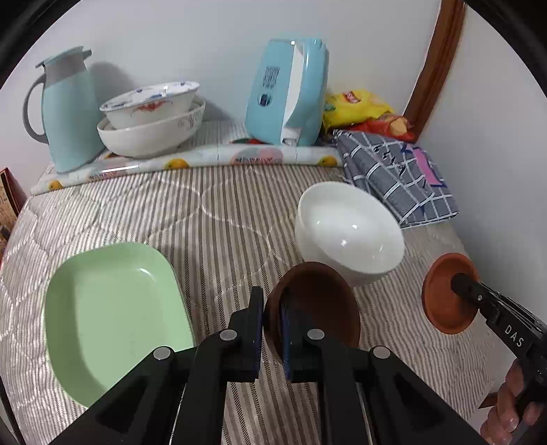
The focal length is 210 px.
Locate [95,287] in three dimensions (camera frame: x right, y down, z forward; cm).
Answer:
(-17.7, 6.0, 15.0)

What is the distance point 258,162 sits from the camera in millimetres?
323

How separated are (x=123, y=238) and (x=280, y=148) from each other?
25.9 cm

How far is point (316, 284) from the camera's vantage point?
0.424 ft

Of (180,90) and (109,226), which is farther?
(180,90)

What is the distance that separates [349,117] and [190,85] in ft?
1.053

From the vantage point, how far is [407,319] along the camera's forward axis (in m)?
0.204

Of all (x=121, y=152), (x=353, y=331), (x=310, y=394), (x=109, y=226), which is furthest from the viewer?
(x=121, y=152)

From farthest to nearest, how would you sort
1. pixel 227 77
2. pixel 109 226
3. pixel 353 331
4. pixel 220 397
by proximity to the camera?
pixel 227 77 → pixel 109 226 → pixel 353 331 → pixel 220 397

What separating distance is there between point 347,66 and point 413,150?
0.255m

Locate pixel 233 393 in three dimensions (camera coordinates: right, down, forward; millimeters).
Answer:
(-33, 141, 134)

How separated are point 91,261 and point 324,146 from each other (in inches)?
15.84

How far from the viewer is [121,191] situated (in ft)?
0.833

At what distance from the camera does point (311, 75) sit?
23.4 centimetres

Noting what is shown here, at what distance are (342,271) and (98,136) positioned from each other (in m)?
0.463

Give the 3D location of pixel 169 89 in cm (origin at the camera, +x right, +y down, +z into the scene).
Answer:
(-20.5, -27.1, 33.3)

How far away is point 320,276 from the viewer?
0.128m

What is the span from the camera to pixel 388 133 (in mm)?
372

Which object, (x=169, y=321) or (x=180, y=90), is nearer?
(x=169, y=321)

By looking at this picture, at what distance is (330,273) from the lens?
0.422 ft

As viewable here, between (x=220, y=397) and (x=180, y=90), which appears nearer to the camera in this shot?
(x=220, y=397)

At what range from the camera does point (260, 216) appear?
26.6 centimetres

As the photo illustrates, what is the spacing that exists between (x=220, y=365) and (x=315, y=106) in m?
0.306
